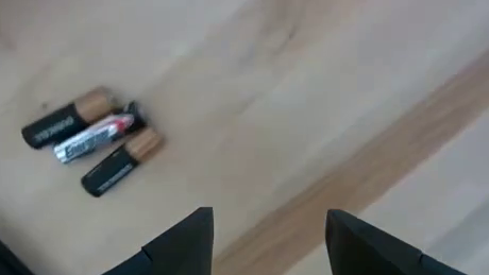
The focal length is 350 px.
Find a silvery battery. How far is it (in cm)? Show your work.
Location: (104, 132)
Opposite edges: (58, 158), (133, 115)
Size in pixels = √((133 - 58)² + (158 - 115)²) = 86 px
Physical size ≈ 4.7 cm
Depth = focal length × physical size / size in pixels = 350 × 4.7 / 86 = 19.1 cm
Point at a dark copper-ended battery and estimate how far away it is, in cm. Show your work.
Location: (71, 119)
Opposite edges: (27, 143), (113, 96)
Size in pixels = √((113 - 27)² + (143 - 96)²) = 98 px
Physical size ≈ 5.4 cm
Depth = focal length × physical size / size in pixels = 350 × 5.4 / 98 = 19.3 cm
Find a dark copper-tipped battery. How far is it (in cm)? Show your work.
Location: (139, 148)
Opposite edges: (86, 189), (157, 134)
Size in pixels = √((157 - 86)² + (189 - 134)²) = 90 px
Physical size ≈ 5.0 cm
Depth = focal length × physical size / size in pixels = 350 × 5.0 / 90 = 19.4 cm
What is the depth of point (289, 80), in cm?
19.1
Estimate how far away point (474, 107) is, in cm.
19.3
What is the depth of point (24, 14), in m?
0.185
